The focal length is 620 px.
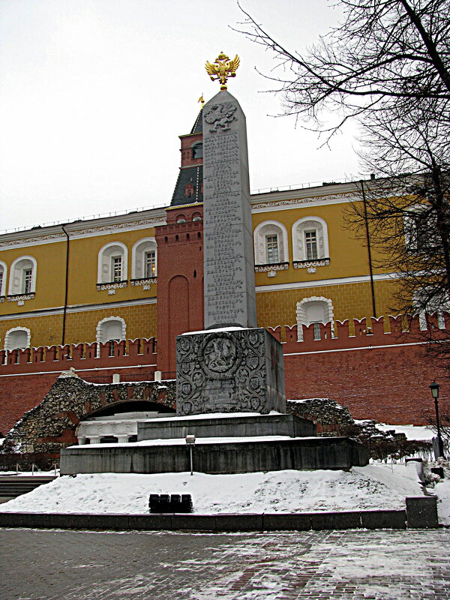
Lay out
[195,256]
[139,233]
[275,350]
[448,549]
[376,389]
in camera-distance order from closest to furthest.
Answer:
[448,549], [275,350], [376,389], [195,256], [139,233]

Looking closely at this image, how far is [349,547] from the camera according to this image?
6.15 meters

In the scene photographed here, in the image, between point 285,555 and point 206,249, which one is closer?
point 285,555

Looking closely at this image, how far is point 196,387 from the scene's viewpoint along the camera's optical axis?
1145cm

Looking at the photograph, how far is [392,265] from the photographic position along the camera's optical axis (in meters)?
10.9

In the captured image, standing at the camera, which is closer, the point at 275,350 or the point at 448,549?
the point at 448,549

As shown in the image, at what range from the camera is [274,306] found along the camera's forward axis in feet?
112

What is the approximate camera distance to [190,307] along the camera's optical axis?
31.8 m

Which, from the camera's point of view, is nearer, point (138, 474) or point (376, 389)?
point (138, 474)

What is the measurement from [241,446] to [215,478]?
24.8 inches

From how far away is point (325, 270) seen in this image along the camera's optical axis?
33750 millimetres

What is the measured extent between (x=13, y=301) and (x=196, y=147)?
49.6 ft

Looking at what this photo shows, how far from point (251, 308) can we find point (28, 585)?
302 inches

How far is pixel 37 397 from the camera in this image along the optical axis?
96.3 ft

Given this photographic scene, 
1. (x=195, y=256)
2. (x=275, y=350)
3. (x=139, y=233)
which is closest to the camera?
(x=275, y=350)

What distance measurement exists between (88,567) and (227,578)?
1.48 m

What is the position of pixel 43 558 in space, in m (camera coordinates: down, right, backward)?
(2.65, -1.86, -6.41)

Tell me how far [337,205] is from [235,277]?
23.9m

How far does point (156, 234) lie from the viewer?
33.3 m

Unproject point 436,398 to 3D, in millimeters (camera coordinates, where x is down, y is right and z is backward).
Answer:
(2666, 5707, -16891)

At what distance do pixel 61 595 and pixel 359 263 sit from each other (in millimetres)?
29831

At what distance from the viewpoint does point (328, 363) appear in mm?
25359

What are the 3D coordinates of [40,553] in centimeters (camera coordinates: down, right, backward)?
(273, -199, -675)
